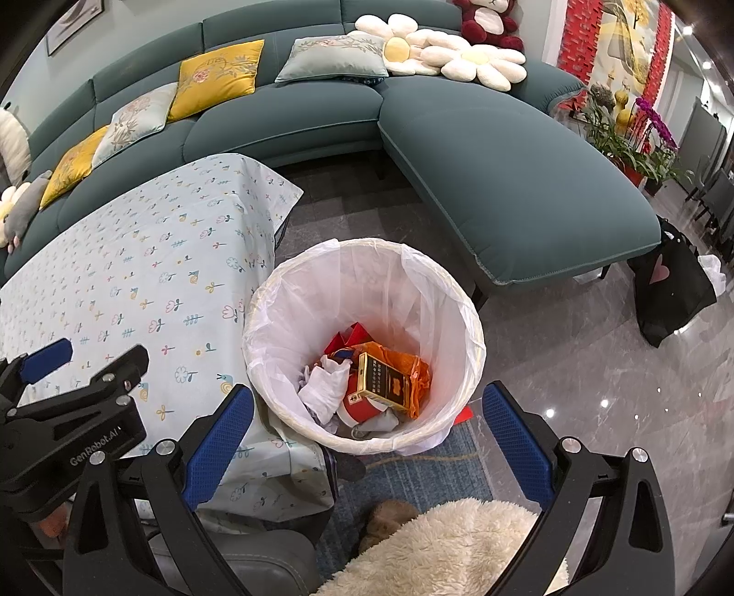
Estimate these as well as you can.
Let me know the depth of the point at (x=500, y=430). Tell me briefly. Maybe 3.5 inches.
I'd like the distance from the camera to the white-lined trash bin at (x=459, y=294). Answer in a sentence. It's about 12.2 inches away.
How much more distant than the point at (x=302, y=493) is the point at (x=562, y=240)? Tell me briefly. Around 6.3 inches deeper.
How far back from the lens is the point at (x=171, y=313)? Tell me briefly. Around 9.6 inches.
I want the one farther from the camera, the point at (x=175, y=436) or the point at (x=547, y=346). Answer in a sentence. The point at (x=547, y=346) lies farther out.
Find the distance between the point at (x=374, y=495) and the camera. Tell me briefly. Depth: 20.2 inches.
